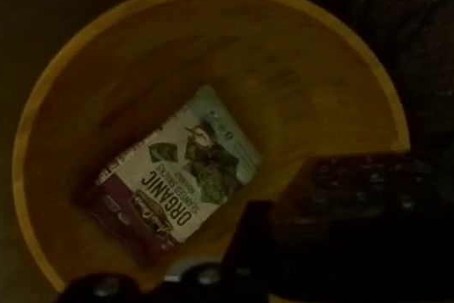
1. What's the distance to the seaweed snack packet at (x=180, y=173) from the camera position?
roughly 514 mm
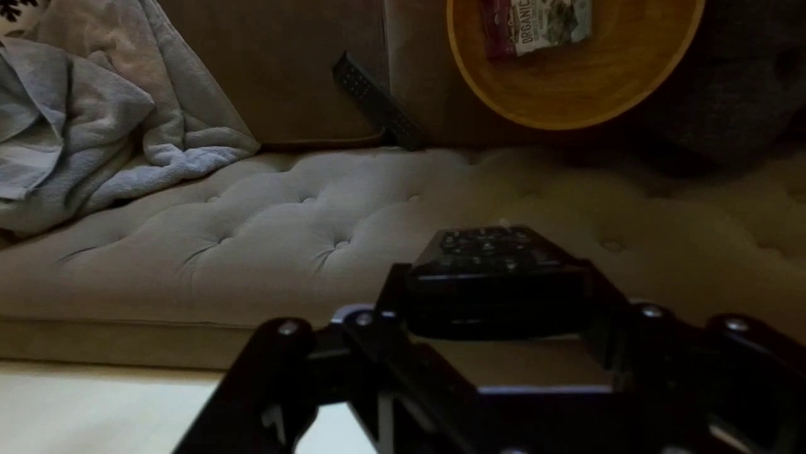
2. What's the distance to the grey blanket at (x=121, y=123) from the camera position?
roughly 737 mm
